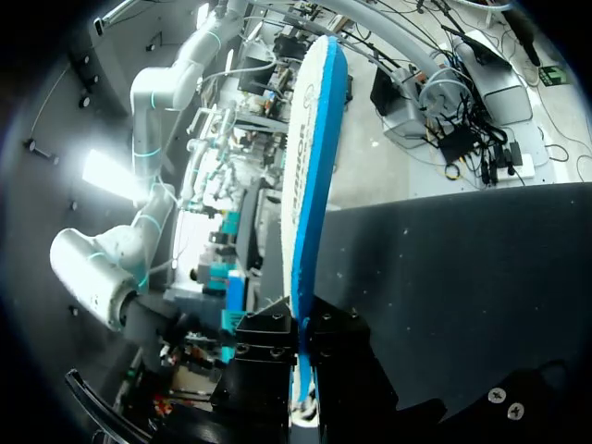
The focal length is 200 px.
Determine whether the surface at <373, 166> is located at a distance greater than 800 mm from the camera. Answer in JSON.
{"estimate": true}

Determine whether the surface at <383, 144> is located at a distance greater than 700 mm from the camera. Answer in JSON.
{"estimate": true}

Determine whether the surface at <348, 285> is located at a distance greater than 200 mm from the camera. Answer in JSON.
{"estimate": true}

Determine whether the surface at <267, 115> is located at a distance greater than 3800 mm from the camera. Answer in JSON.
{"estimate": false}

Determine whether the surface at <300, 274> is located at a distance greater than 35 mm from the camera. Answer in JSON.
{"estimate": true}

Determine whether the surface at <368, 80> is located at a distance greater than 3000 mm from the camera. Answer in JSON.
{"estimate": false}

